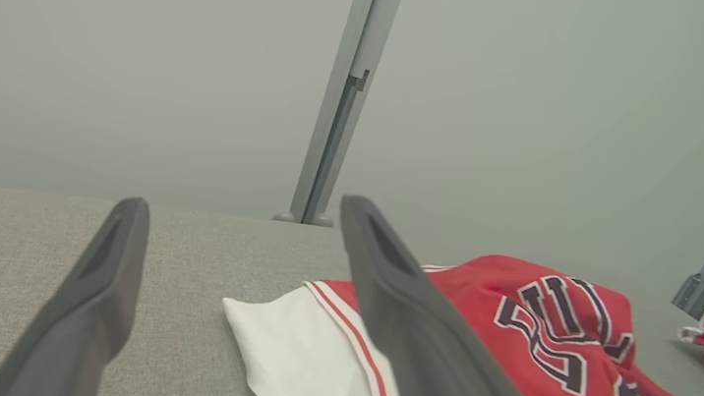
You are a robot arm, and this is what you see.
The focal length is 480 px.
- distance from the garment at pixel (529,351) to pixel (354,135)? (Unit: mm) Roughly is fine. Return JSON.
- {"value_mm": 565}
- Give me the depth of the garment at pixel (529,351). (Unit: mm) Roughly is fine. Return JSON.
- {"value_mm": 283}
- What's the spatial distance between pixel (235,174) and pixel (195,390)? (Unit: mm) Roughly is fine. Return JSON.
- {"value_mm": 516}
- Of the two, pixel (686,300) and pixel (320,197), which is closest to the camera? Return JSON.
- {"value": "pixel (320,197)"}
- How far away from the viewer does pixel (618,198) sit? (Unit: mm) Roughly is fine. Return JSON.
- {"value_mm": 1074}
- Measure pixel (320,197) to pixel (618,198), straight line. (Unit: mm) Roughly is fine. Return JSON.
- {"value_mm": 614}
